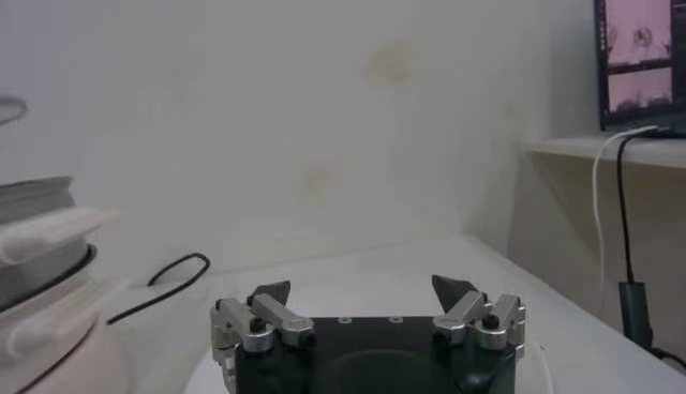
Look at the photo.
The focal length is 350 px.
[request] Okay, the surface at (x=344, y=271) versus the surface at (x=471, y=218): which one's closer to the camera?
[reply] the surface at (x=344, y=271)
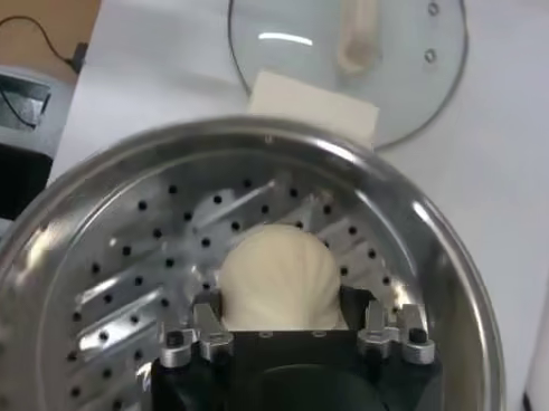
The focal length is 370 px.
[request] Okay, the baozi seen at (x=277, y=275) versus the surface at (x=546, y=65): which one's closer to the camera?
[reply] the baozi seen at (x=277, y=275)
